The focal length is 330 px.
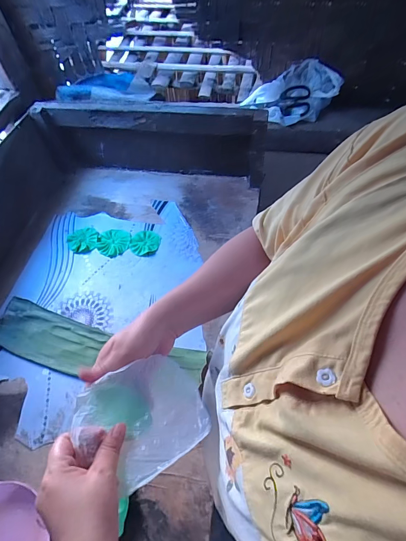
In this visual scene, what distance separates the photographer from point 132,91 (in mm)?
905

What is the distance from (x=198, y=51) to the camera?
917 millimetres

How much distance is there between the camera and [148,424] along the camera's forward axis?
349 millimetres

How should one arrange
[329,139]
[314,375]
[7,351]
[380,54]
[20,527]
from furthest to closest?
[329,139] → [380,54] → [7,351] → [20,527] → [314,375]

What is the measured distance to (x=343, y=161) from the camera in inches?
11.16

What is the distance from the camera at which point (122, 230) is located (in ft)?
2.57

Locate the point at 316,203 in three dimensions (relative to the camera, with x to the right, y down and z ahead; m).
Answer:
(0.100, -0.059, 0.292)

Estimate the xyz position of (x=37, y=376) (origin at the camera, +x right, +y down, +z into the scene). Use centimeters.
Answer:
(-29.9, 19.2, 60.5)

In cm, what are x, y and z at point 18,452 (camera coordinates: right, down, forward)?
(-29.8, 29.5, 54.0)

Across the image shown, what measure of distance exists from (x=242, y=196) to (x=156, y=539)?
0.67m

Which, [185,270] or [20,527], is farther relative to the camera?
[185,270]

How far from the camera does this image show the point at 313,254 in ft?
0.89

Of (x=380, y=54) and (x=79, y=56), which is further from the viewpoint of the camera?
(x=79, y=56)

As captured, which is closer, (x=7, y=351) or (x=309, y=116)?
(x=7, y=351)

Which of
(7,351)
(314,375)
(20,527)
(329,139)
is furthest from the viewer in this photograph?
(329,139)

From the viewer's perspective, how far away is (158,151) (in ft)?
2.64

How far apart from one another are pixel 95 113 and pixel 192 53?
365 mm

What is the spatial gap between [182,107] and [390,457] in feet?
2.35

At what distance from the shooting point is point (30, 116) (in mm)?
772

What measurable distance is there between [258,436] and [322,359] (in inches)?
3.30

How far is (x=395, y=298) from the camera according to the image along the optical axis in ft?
0.69

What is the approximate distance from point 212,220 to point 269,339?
0.53 m

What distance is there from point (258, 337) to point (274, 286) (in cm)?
4.9
